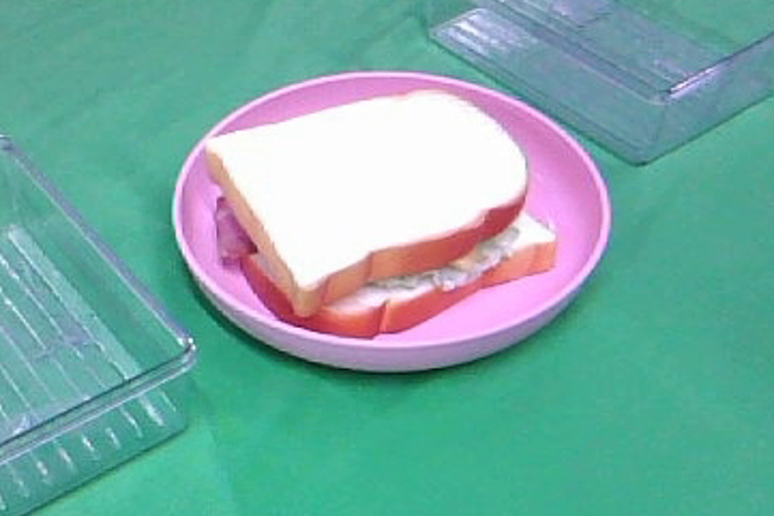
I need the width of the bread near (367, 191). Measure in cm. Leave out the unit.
13.8

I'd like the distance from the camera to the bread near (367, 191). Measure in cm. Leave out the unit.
49.1

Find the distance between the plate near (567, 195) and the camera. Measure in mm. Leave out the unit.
530

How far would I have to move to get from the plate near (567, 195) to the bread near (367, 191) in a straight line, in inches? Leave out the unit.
4.4

